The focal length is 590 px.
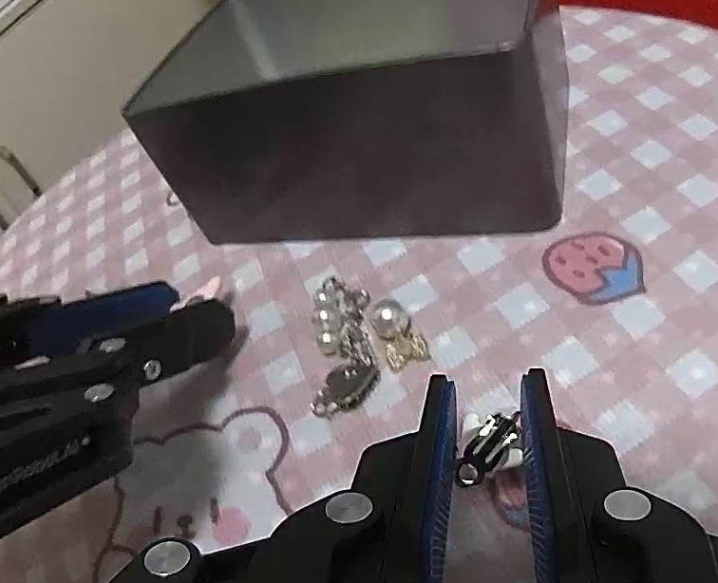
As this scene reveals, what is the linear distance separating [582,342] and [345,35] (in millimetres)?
173

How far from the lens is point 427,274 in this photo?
0.619 ft

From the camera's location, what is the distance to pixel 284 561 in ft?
0.224

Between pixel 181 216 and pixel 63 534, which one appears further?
pixel 181 216

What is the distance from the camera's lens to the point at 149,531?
0.167 metres

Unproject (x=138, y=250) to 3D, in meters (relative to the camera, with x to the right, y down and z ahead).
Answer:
(-0.103, -0.017, 0.259)

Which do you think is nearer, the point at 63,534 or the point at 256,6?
the point at 63,534

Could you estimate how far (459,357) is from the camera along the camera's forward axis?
166 mm

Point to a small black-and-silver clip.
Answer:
(487, 441)

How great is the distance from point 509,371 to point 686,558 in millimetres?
100

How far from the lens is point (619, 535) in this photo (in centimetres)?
6.6

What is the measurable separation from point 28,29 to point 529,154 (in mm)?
819

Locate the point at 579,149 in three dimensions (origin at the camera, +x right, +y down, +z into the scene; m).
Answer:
(0.079, -0.052, 0.199)

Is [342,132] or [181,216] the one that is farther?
[181,216]

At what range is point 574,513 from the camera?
0.074 metres

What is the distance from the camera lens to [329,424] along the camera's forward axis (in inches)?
6.61

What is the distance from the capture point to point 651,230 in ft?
0.545

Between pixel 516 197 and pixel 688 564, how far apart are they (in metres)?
0.132
